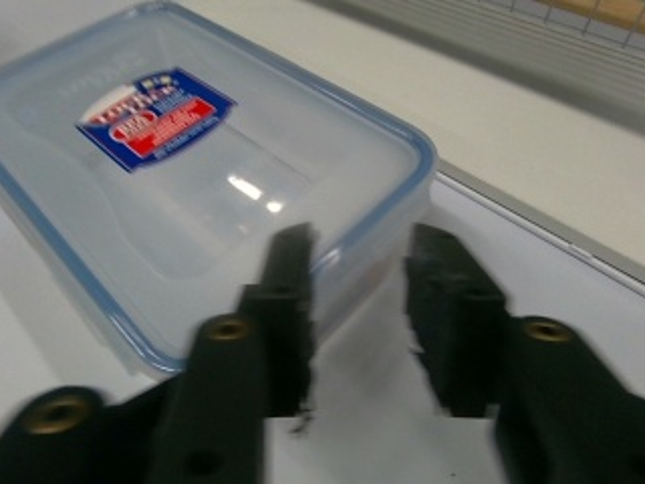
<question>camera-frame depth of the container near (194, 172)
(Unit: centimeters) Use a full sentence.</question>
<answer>The z-distance from the camera to the container near (194, 172) is 15.8 centimeters.</answer>
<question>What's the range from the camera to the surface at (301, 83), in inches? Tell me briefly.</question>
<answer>The surface at (301, 83) sits 7.1 inches from the camera.</answer>
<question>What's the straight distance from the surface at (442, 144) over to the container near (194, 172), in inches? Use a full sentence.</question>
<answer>The surface at (442, 144) and the container near (194, 172) are 5.5 inches apart.</answer>
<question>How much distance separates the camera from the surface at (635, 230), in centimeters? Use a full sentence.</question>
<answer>The range from the camera to the surface at (635, 230) is 19.6 centimeters.</answer>
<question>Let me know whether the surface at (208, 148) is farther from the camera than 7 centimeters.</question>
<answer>yes</answer>
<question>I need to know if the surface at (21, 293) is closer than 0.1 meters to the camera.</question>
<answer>no</answer>
